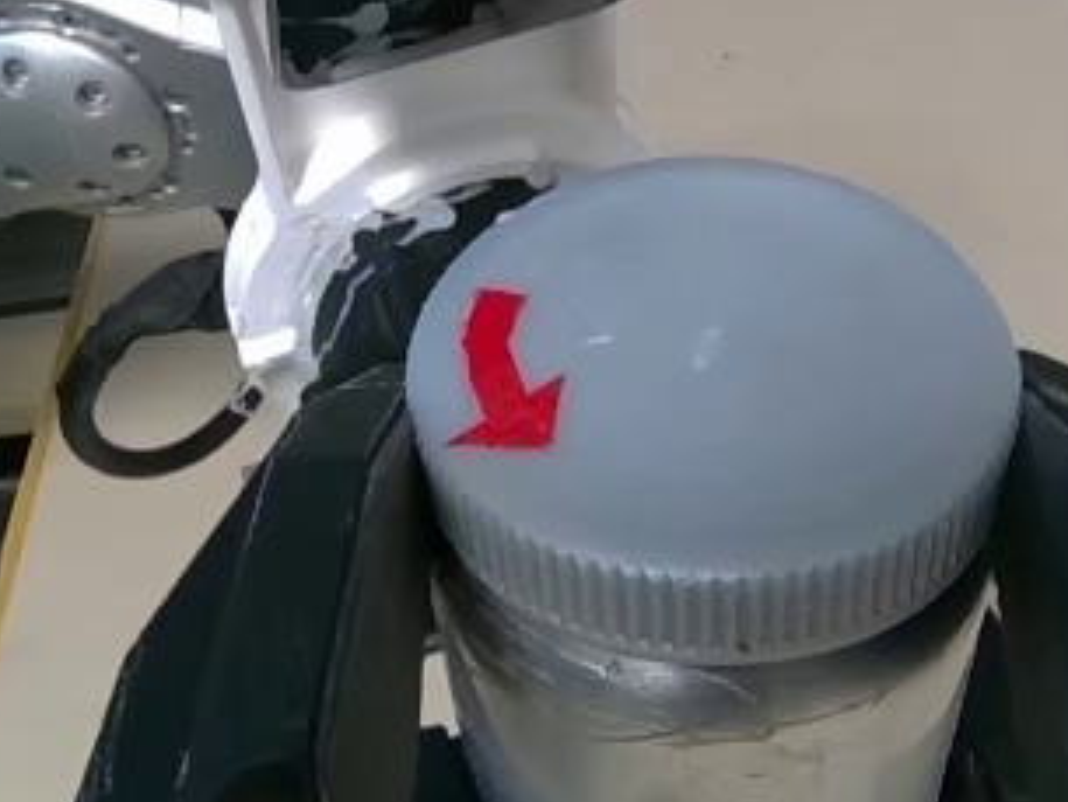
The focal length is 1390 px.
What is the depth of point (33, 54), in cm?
22.7
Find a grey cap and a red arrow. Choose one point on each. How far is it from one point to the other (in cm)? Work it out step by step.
Grey cap: at (712, 393), depth ≈ 11.0 cm
Red arrow: at (519, 415), depth ≈ 11.0 cm
Offset in the image plane ≈ 1.5 cm
Depth offset = 11.0 − 11.0 = 0.0 cm
Distance = √(offset in the image plane² + depth offset²) = √(1.5² + 0.0²) = 1.5 cm
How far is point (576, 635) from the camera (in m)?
0.106
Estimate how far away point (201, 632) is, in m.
0.090
